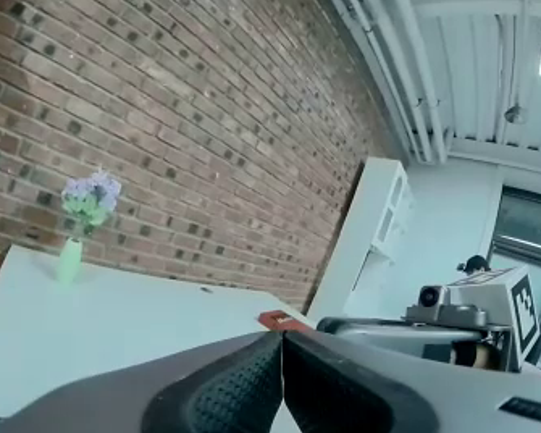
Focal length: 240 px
1. What's the distance to the spot at 315,214 from the camera position? Answer in meters. No need to be exact. Leave out the unit.
1.7
2. What's the distance to the spot at 465,194 from the camera position? Answer in meters. No need to be exact. Leave out the unit.
2.5
3. What's the distance to the spot at 276,252 from the camera position? Answer in meters. No need to be exact. Leave out the unit.
1.5
4. What's the distance to the spot at 94,99 from the camera position? Answer in meters. No need to be exact. Leave out the unit.
0.7
5. What's the distance to the spot at 364,180 from the camera position? Answer in meters. No need to be exact. Leave out the unit.
1.9
6. What's the distance to the spot at 159,230 from the camera position? Answer in meters. No need to be exact. Leave out the unit.
1.0
7. Checking: how far is the spot at 386,26 from my camera right now? Answer in meters. No need to be exact. Leave out the unit.
1.3
8. how far is the spot at 315,214 from the spot at 94,99 in real life
Answer in meters. No need to be exact. Leave out the unit.
1.5
